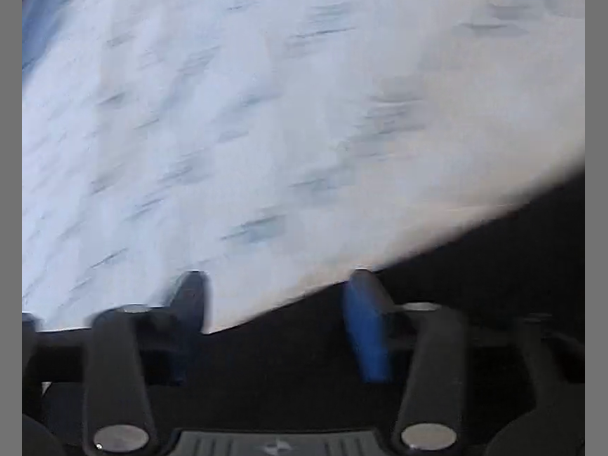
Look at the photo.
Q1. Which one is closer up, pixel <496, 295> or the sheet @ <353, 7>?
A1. pixel <496, 295>

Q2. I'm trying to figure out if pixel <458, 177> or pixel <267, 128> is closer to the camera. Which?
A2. pixel <458, 177>

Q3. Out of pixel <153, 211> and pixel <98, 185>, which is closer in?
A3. pixel <153, 211>

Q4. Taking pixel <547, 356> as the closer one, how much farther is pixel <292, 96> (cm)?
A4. 13.6

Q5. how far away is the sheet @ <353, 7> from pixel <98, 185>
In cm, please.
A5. 26.0

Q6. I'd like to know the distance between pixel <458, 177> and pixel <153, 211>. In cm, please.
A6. 19.8

